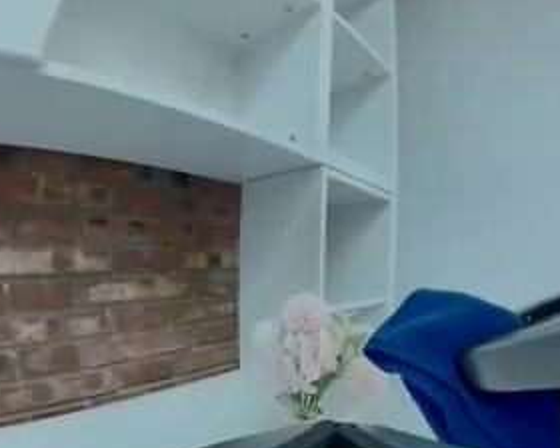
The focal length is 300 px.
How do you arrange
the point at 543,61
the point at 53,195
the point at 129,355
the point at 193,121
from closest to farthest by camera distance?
the point at 193,121
the point at 53,195
the point at 129,355
the point at 543,61

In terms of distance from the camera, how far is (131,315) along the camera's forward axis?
0.561 metres

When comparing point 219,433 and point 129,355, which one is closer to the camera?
point 219,433

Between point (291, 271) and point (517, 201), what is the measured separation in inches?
29.75

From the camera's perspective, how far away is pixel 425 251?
3.115 feet

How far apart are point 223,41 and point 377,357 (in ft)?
2.344

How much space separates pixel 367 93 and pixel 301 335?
0.688 m

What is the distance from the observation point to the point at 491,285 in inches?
31.00

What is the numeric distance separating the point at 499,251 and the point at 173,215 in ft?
3.007

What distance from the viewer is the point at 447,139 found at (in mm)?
938

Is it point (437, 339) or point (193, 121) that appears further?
point (193, 121)

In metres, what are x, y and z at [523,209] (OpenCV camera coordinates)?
(0.728, -0.074, 0.748)

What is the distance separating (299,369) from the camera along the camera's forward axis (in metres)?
0.259

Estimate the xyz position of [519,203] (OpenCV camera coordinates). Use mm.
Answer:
(720, -92, 759)

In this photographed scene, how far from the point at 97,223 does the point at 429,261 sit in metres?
0.940

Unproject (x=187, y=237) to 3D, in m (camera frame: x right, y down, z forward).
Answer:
(-0.205, 0.025, 0.663)

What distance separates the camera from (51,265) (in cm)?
47.1

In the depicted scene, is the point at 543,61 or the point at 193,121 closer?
the point at 193,121

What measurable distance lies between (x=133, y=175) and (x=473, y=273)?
96.7 centimetres

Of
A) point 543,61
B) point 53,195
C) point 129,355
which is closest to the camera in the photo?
point 53,195

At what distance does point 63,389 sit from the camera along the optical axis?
0.448m

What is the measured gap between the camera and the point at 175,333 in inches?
24.39

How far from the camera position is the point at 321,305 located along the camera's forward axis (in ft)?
1.046
